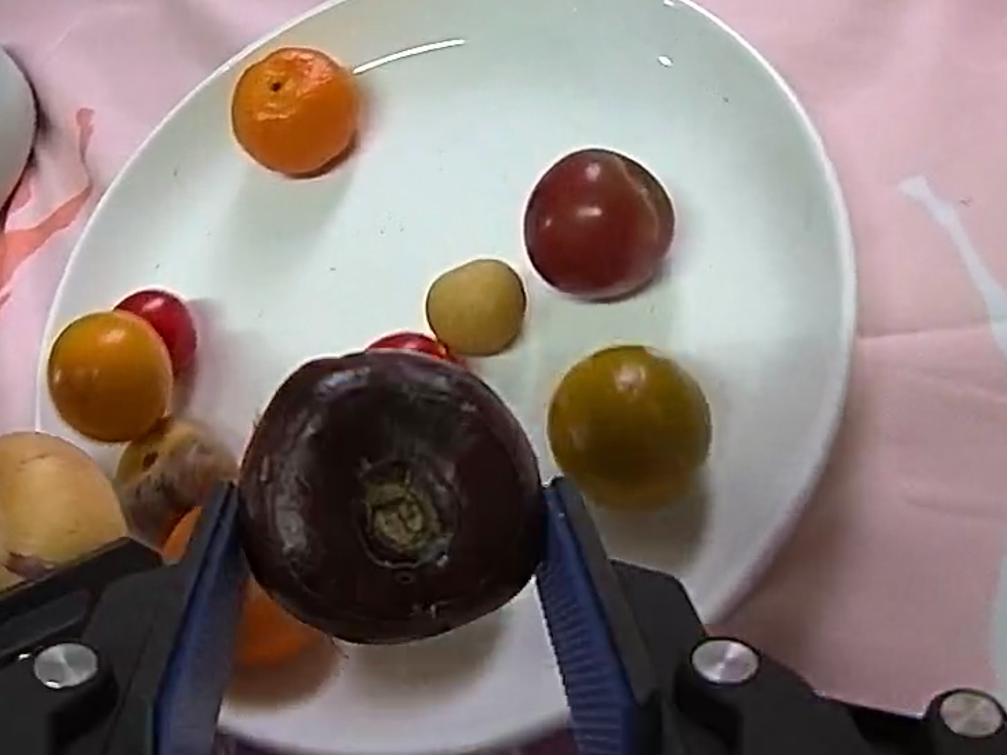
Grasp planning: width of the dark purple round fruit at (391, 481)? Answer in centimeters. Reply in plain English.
I'd say 4.1 cm.

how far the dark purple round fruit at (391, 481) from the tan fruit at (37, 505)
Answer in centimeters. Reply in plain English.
Around 8.0 cm.

